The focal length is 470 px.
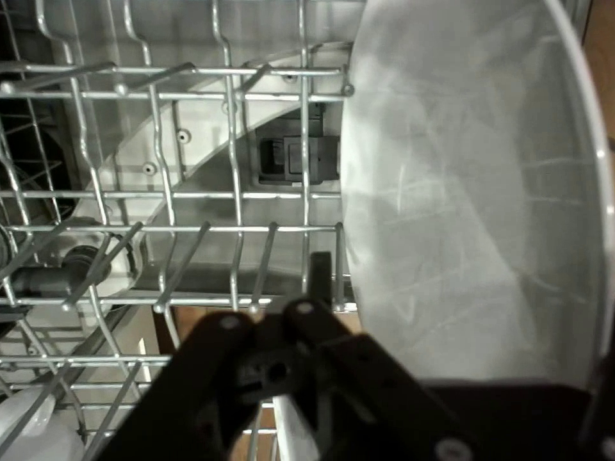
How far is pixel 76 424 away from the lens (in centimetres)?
36.1

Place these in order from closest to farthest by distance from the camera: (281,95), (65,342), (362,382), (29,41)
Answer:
(362,382), (281,95), (65,342), (29,41)

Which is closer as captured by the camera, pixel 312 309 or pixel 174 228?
pixel 312 309

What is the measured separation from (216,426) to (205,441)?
1.5 cm

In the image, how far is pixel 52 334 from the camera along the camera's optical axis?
349mm

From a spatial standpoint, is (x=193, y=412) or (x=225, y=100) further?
(x=225, y=100)

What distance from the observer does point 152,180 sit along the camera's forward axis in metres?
0.30

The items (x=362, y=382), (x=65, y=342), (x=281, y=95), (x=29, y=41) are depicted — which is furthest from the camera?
(x=29, y=41)

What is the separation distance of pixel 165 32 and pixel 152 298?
1.569ft

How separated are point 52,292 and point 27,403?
0.233 feet

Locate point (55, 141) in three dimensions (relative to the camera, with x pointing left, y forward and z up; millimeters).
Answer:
(356, 695, 127)

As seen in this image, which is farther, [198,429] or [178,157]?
[178,157]

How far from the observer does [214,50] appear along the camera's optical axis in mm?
642

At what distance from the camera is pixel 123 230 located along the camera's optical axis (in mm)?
293

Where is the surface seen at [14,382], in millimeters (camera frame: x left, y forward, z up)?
(209, 352, -109)

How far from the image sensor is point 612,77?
2.533ft

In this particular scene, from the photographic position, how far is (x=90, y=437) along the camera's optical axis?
14.43 inches

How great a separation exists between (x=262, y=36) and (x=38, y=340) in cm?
47.4

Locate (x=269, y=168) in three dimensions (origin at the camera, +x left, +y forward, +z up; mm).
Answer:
(54, 685, 90)

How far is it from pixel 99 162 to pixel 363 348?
24.3 centimetres

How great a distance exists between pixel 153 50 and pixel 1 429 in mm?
517

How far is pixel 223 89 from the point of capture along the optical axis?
27.0 centimetres

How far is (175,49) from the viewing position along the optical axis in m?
0.65
